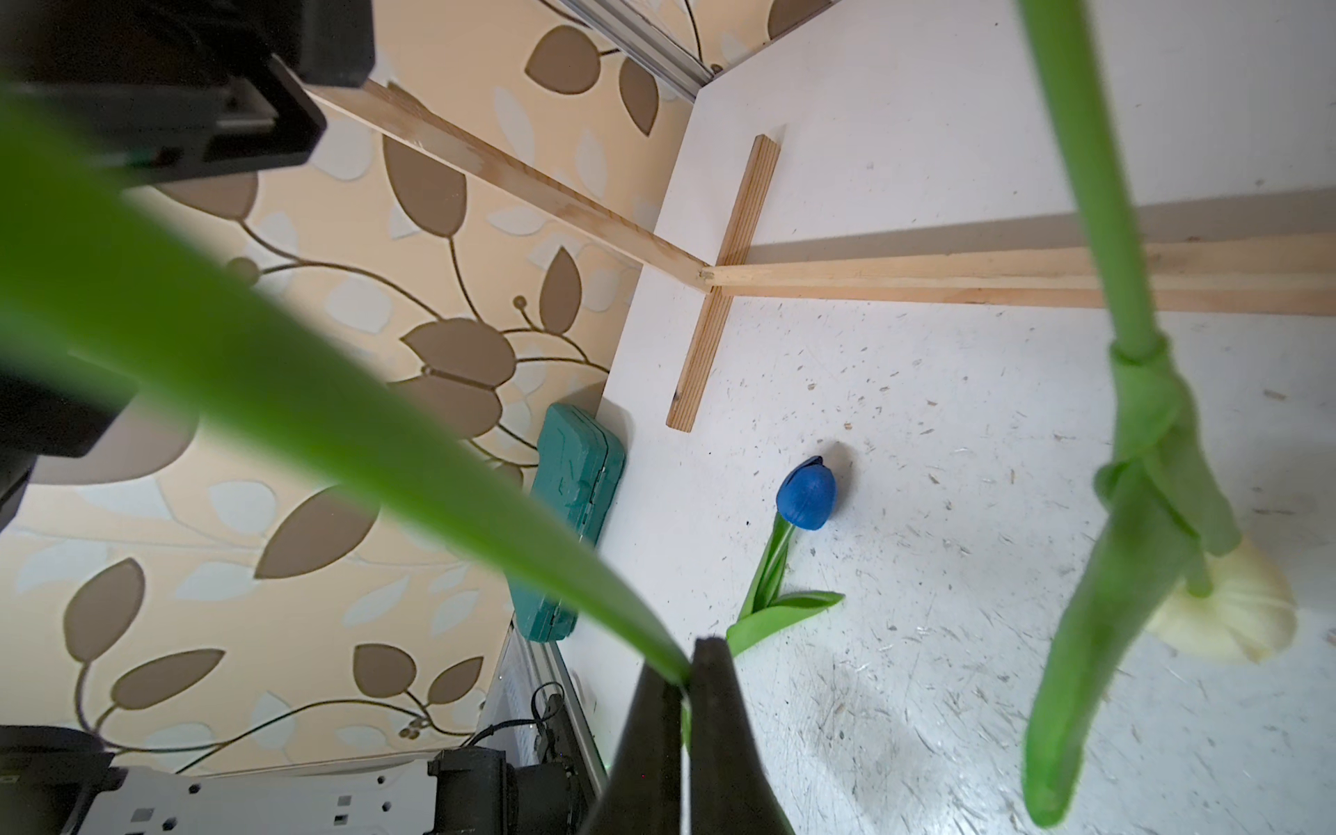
| estimated width of the blue flower | 3.2 cm |
